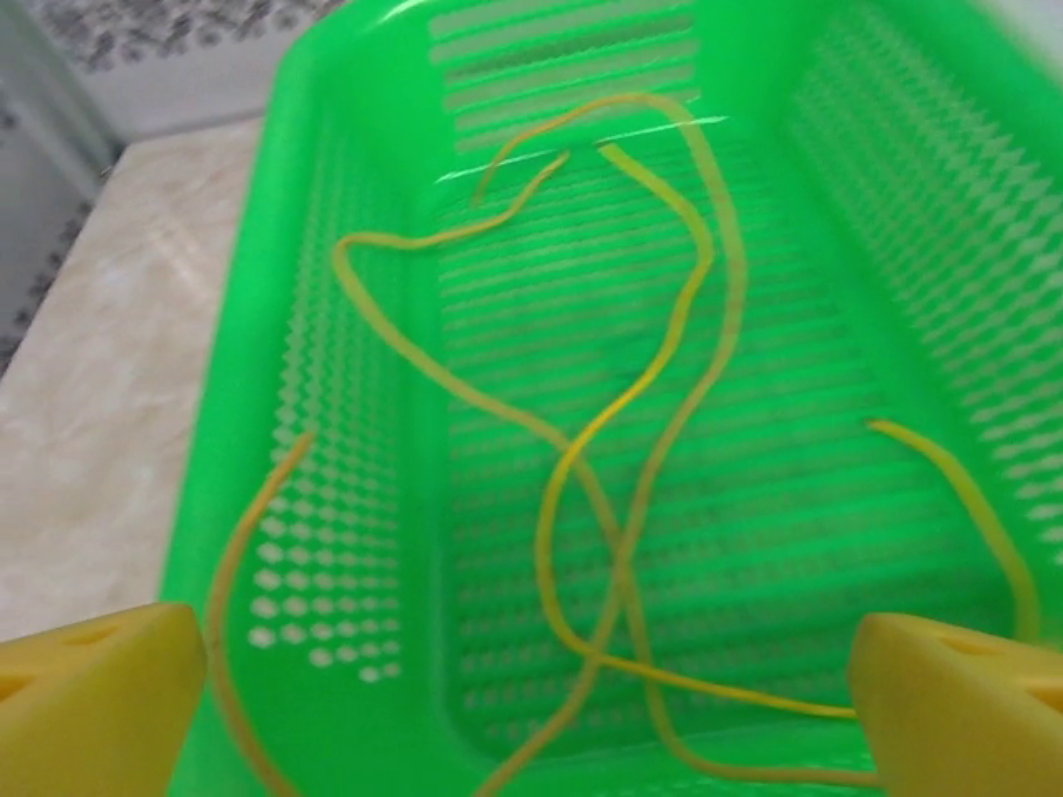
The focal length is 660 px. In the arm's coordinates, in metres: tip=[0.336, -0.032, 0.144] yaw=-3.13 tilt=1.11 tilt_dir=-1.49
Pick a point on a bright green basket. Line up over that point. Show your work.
Bright green basket: at (318, 249)
Where the gripper would land: (587, 772)
Error right in the image: about -0.087 m
Error up in the image: about 0.165 m
Image right, in the arm's axes = (cos(yaw), sin(yaw)) = (cos(-3.13), sin(-3.13)) = (-1.000, -0.012)
Image up, in the arm's axes = (-sin(yaw), cos(yaw)) = (0.012, -1.000)
Move = error right * image right + error up * image up = -0.087 * (-1.000, -0.012) + 0.165 * (0.012, -1.000) = (0.089, -0.164) m
New position = tip + move = (0.336, -0.032) + (0.089, -0.164) = (0.425, -0.196) m
Distance to move = sqrt(0.089^2 + (-0.164)^2) = 0.187 m
Lined up already (within 0.02 m)? 0.187 >= 0.02, so no
